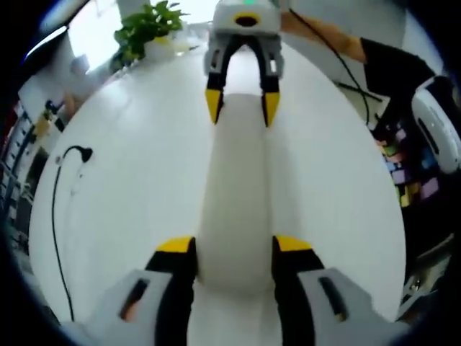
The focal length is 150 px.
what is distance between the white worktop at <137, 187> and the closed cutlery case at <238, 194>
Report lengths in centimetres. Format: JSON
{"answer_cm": 14.4}
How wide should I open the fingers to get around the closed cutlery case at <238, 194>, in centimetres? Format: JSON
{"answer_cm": 5.2}
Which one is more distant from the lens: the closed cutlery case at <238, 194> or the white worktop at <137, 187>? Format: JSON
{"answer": "white worktop"}
